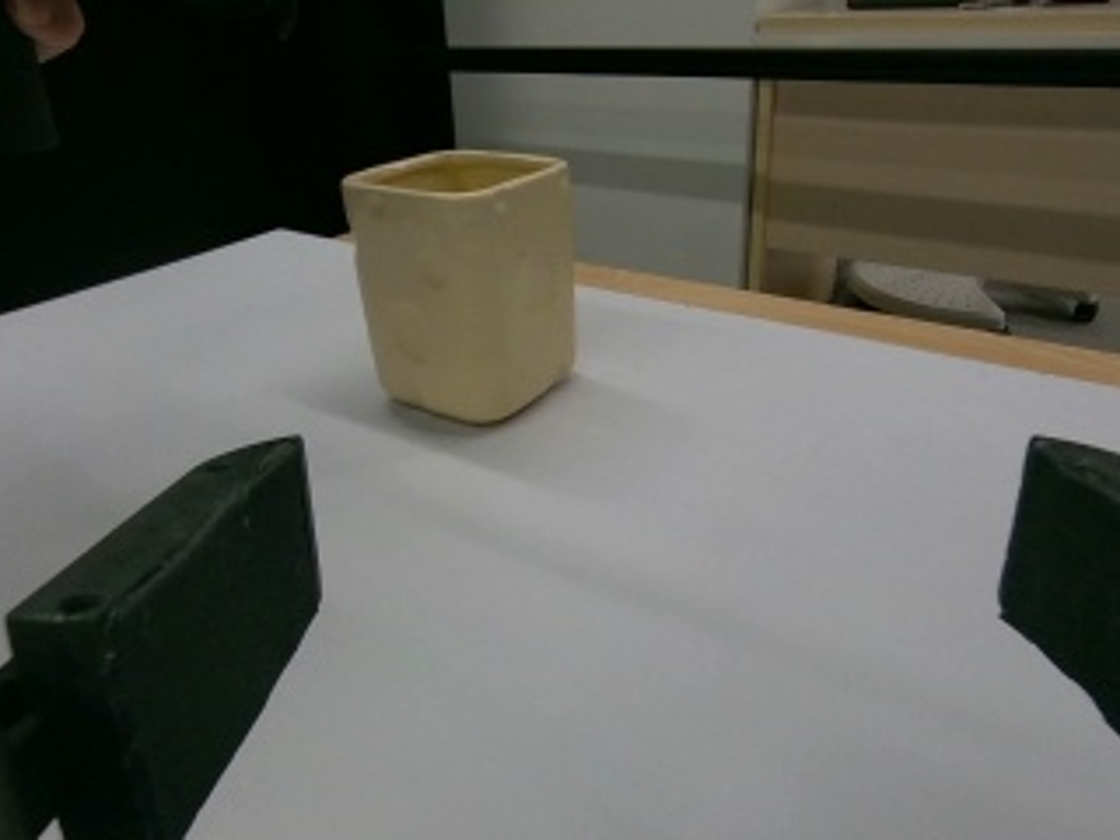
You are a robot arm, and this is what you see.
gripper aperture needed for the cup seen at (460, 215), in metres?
approx. 0.096 m

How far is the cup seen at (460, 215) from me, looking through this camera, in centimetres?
approx. 30.1 cm

